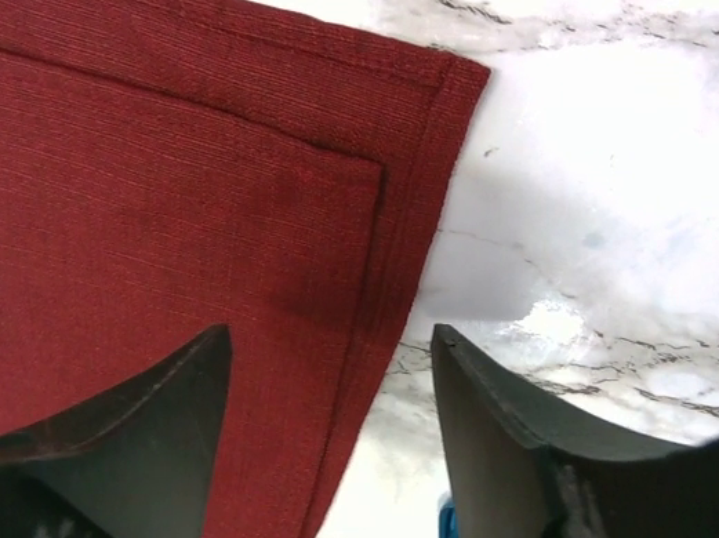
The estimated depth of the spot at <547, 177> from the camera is 5.5 in.
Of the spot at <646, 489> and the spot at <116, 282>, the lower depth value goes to the spot at <646, 489>.
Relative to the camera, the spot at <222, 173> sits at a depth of 5.9 in.
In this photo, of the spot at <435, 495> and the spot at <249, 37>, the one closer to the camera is the spot at <249, 37>.
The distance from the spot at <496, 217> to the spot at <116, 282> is 4.7 in.
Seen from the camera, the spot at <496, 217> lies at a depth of 5.7 in.
